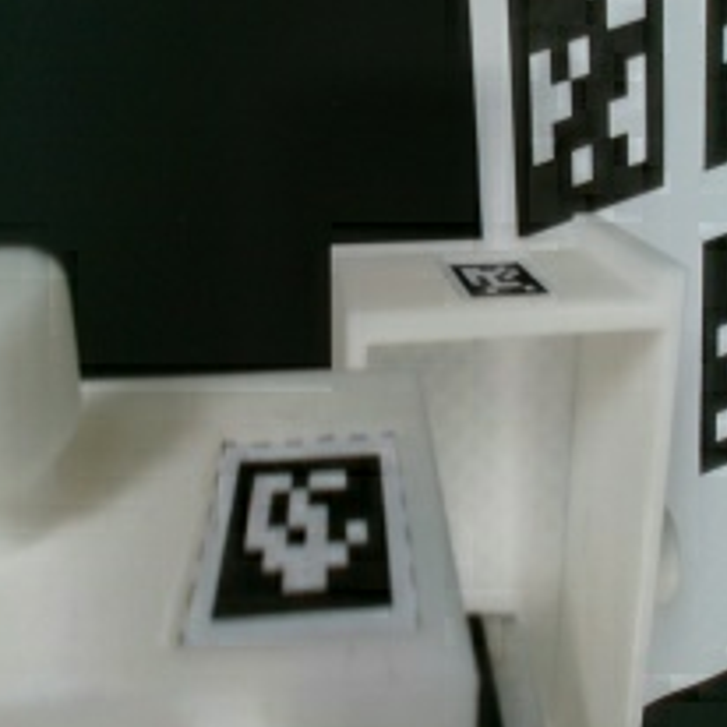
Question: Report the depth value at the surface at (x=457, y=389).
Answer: 17.4 centimeters

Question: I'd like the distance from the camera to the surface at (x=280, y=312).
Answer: 16.8 centimeters

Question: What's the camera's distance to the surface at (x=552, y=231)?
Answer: 17.3 centimeters

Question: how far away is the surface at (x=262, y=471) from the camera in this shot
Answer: 7.9 centimeters

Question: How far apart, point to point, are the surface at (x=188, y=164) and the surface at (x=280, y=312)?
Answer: 3.5 centimeters

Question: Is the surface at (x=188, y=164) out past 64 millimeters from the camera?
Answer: yes

